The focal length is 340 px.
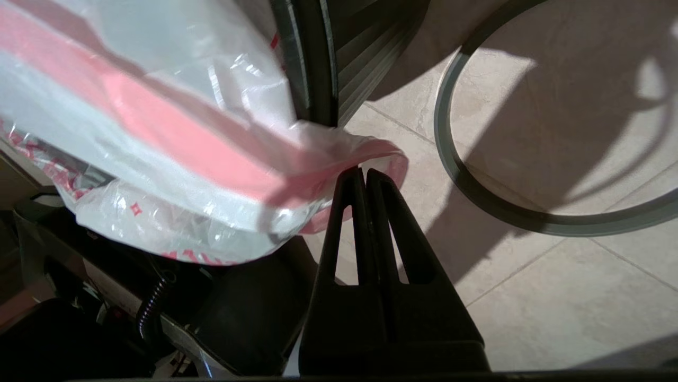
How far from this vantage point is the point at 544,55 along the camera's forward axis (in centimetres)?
31.3

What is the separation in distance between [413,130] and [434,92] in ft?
0.179

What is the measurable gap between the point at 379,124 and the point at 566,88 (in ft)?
0.662

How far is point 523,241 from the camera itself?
43.2cm

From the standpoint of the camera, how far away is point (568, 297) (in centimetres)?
44.6

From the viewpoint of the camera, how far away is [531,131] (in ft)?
1.166

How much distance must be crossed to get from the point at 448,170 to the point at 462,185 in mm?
24

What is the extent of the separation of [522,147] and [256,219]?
0.332 metres

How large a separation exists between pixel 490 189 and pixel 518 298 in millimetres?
186

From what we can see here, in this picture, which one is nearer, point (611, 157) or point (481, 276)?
point (611, 157)

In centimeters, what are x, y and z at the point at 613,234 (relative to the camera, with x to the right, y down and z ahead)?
(28.1, 4.3, 35.2)

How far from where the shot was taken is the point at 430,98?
1.269 ft

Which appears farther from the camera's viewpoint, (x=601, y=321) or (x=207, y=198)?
(x=601, y=321)

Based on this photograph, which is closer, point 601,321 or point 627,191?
point 627,191

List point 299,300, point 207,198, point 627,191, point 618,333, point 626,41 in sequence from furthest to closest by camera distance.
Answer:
point 299,300 → point 618,333 → point 627,191 → point 626,41 → point 207,198

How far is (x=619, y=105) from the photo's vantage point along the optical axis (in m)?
0.306

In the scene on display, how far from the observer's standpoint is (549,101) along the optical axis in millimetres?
332

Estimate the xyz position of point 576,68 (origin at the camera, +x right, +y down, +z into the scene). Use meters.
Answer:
(0.211, -0.111, 0.307)

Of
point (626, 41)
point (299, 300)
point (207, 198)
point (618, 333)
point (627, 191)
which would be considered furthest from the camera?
point (299, 300)

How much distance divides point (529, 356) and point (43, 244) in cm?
73.9

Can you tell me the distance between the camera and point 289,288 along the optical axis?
2.080 ft

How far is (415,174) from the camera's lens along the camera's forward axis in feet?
1.477

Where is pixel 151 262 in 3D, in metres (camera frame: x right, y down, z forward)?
(-0.223, 0.083, 0.401)
